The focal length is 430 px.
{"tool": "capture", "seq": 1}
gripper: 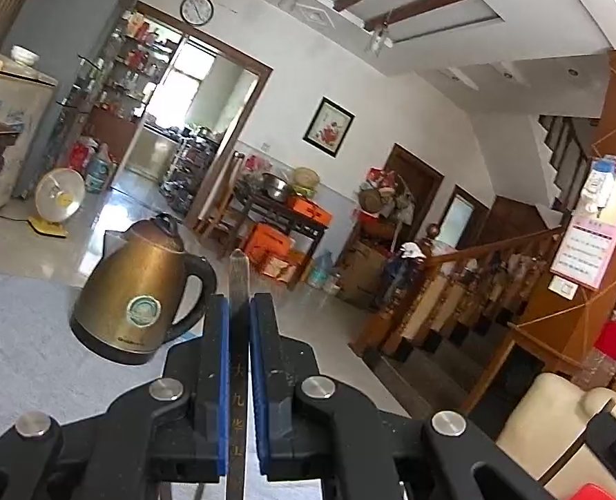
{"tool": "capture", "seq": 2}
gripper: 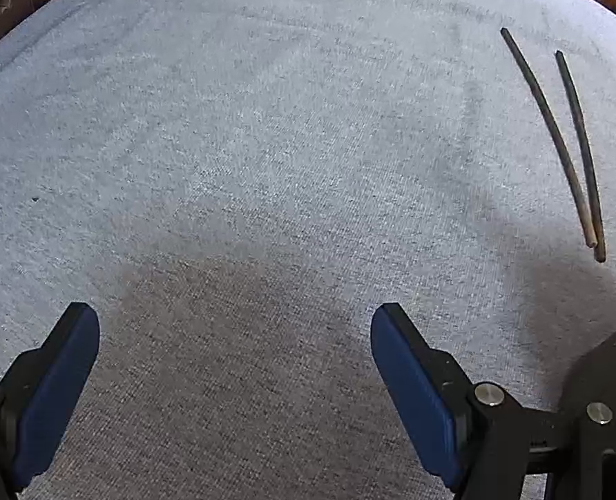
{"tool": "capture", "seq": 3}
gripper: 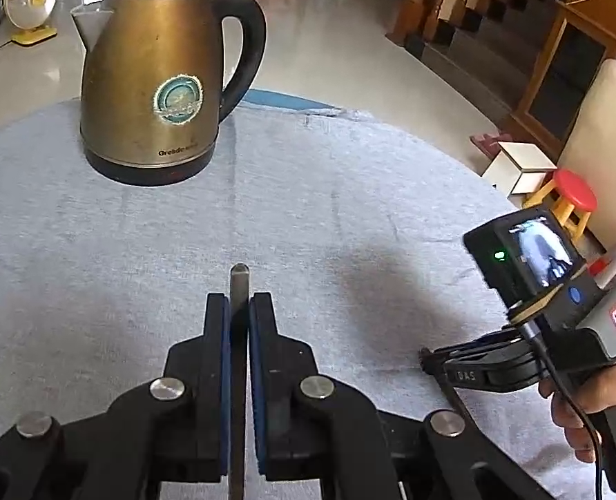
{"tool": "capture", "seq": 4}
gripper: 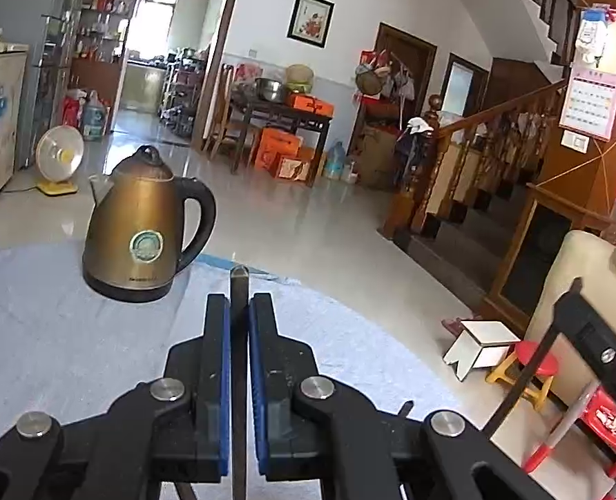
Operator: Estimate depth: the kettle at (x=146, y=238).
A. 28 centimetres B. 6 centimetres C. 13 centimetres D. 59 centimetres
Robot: D.
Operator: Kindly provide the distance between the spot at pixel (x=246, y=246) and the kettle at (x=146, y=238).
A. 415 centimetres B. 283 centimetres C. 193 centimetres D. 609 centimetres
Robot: C.
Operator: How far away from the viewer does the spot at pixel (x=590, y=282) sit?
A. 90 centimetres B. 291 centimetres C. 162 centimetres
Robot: C.
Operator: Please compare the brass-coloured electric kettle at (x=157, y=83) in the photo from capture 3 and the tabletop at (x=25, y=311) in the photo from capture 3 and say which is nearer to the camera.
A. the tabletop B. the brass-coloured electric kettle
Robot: A.
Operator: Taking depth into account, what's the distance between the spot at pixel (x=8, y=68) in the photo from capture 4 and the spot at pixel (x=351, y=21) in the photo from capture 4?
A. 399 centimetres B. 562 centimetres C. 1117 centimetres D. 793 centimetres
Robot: A.
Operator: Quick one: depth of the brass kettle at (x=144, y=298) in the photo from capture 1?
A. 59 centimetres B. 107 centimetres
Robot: A.
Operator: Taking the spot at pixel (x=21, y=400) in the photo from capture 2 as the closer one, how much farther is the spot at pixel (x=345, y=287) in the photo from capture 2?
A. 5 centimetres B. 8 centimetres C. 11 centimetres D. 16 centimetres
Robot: C.
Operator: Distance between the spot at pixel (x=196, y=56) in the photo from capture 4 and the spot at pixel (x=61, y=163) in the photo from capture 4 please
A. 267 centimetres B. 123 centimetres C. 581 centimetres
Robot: A.
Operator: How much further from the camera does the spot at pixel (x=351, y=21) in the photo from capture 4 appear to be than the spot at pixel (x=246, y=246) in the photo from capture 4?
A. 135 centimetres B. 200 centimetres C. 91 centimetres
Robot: B.
